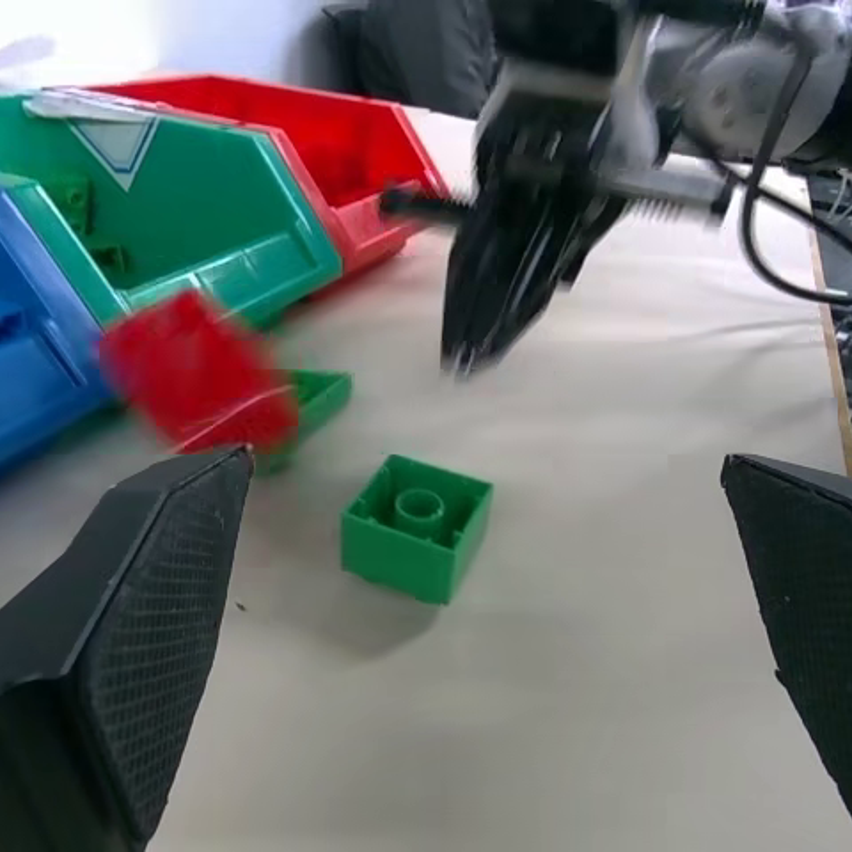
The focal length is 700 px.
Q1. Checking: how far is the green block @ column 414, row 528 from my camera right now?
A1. approximately 7.0 in

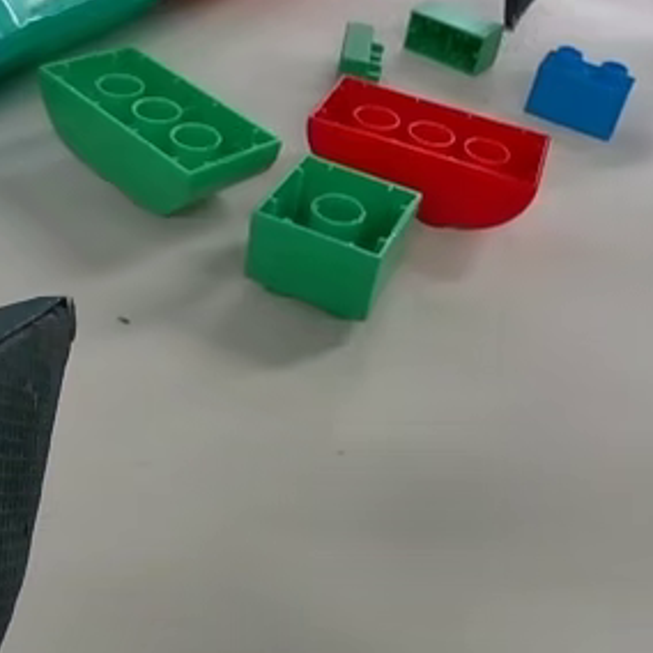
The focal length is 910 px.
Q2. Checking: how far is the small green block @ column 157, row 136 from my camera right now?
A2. approximately 8.9 in

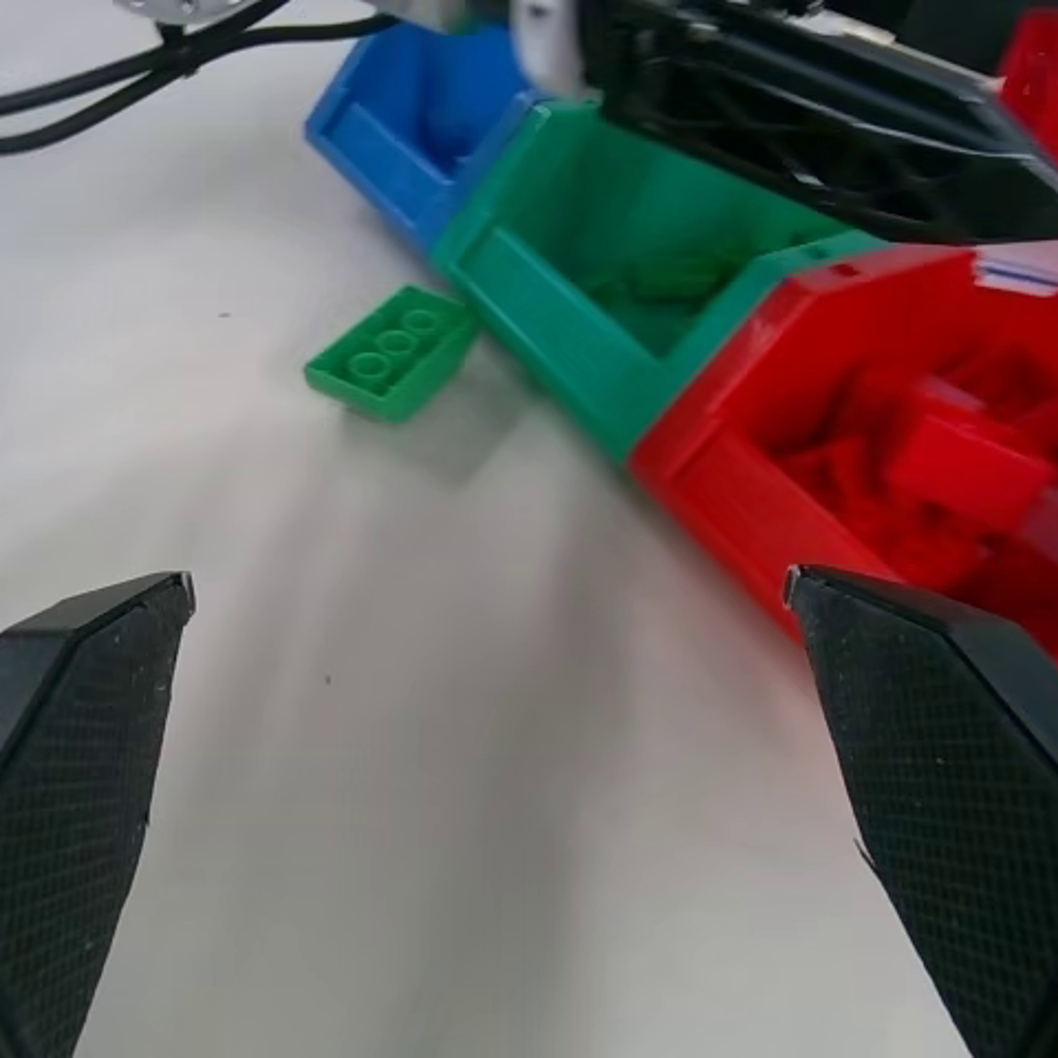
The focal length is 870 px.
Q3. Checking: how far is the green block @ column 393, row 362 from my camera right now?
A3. approximately 11.2 in

